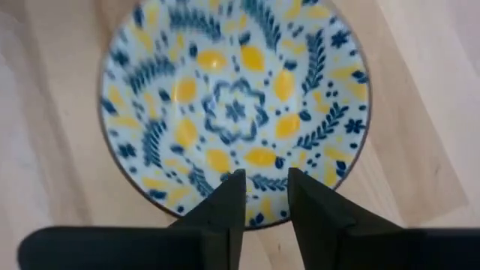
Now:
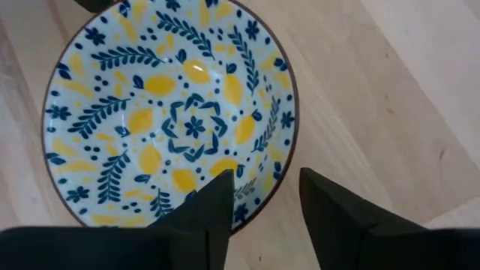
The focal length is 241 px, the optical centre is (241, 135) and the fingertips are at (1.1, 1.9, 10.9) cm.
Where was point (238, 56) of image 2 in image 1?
[304, 56]
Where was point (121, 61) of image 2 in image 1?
[188, 25]
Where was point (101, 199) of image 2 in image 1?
[146, 162]
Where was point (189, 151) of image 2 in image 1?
[225, 133]
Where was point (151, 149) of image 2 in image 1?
[187, 122]
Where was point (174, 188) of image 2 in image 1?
[207, 166]
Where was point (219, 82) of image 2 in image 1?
[271, 75]
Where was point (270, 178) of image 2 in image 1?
[333, 175]
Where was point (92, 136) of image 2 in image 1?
[140, 94]
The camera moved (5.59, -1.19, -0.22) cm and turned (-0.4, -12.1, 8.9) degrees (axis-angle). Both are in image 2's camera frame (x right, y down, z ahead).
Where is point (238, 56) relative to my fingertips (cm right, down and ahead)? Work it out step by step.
Match in image 1: (304, 56)
Lens distortion: small
With the camera's turn undone = (304, 56) rotated by (0.4, 12.1, -8.9) degrees = (348, 34)
Parallax in x = 348 - 238 = 110 px
Pixels from centre = 348 - 241 = 107 px
Depth = (focal length * move right - pixels from centre * move ahead) / parallax = (241 * 5.59 - 107 * (-0.22)) / 110 = (1347.19 - (-23.54)) / 110 = 1370.73 / 110 = 12.5 cm
Right of the camera = (x - centre x) * depth / focal length = (238 - 241) * 12.5 / 241 = -0.2 cm
Down from the camera = (y - centre y) * depth / focal length = (56 - 135) * 12.5 / 241 = -4.1 cm
Offset = (right, down, depth) - fingertips = (-0.2, -4.1, 12.5) - (1.1, 1.9, 10.9) = (-1.3, -6.0, 1.6) cm
If I closed now, would that point be between the fingertips? no
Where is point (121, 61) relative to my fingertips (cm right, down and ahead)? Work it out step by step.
Match in image 1: (188, 25)
Lens distortion: small
With the camera's turn undone = (188, 25) rotated by (0.4, 12.1, -8.9) degrees = (224, 32)
Parallax in x = 224 - 121 = 103 px
Pixels from centre = 224 - 241 = -17 px
Depth = (focal length * move right - pixels from centre * move ahead) / parallax = (241 * 5.59 - (-17) * (-0.22)) / 103 = (1347.19 - 3.74) / 103 = 1343.45 / 103 = 13.0 cm
Right of the camera = (x - centre x) * depth / focal length = (121 - 241) * 13.0 / 241 = -6.5 cm
Down from the camera = (y - centre y) * depth / focal length = (61 - 135) * 13.0 / 241 = -4.0 cm
Offset = (right, down, depth) - fingertips = (-6.5, -4.0, 13.0) - (1.1, 1.9, 10.9) = (-7.6, -5.9, 2.1) cm
If I closed now, would that point be between the fingertips? no
